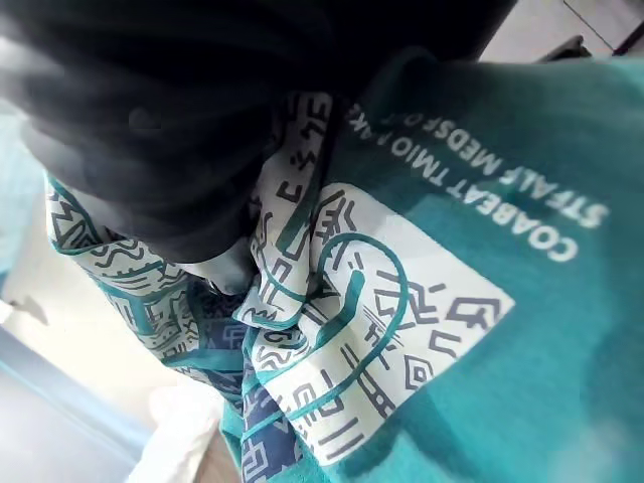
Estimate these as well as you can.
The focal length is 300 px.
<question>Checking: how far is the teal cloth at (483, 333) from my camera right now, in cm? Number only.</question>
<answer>5.8</answer>
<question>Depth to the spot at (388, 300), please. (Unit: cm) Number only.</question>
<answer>6.6</answer>
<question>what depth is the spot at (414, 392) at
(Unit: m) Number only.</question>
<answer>0.065</answer>
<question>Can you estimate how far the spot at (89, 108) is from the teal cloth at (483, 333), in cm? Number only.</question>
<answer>7.4</answer>
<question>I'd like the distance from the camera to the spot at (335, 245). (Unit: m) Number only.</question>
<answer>0.070</answer>
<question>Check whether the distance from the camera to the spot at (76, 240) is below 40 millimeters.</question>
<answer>no</answer>
